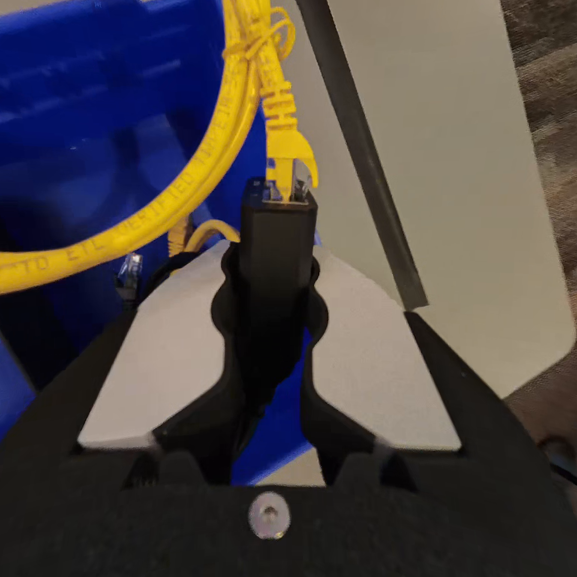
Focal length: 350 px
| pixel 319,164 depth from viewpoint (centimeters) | 26.3 |
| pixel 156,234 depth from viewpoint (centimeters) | 8.3 |
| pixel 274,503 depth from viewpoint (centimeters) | 5.2 |
